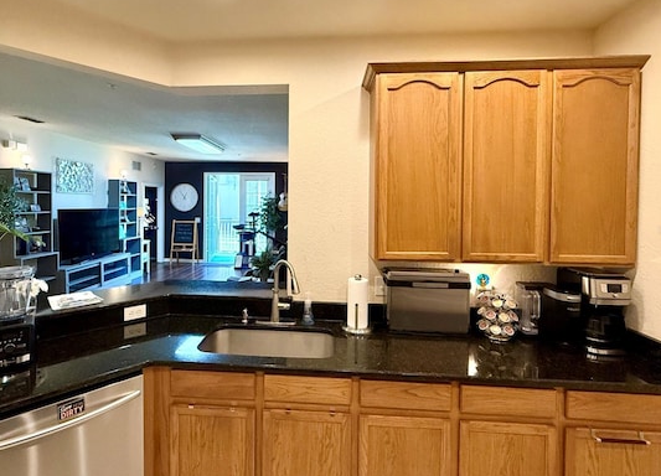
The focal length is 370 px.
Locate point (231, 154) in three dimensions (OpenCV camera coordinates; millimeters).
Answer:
(-2002, -1681, 7356)

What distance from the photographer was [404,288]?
2.05m

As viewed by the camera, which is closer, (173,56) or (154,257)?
(173,56)

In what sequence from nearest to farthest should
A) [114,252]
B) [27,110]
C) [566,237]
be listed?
[566,237], [27,110], [114,252]

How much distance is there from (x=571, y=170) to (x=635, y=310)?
28.7 inches

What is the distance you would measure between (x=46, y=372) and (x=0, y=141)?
177 inches

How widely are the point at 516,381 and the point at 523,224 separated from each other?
2.43ft

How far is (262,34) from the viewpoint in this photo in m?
2.10

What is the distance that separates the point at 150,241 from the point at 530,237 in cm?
857

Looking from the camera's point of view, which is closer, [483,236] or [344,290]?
[483,236]

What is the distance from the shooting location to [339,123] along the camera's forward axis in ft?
7.21

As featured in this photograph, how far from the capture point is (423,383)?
1.59 m

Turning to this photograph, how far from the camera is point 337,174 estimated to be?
2.21m

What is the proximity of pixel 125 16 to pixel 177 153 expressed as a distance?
5763 millimetres

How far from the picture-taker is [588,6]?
74.7 inches

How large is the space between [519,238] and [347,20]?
1.42 metres

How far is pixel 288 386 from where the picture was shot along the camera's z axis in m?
1.62

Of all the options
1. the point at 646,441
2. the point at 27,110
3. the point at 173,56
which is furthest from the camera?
the point at 27,110

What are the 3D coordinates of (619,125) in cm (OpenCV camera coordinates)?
(135, -53, 183)

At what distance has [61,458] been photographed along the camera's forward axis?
53.6 inches

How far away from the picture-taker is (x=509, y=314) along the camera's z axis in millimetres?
2021

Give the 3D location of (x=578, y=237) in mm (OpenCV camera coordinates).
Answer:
(1178, -5, 1865)

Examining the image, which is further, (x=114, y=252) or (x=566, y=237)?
(x=114, y=252)
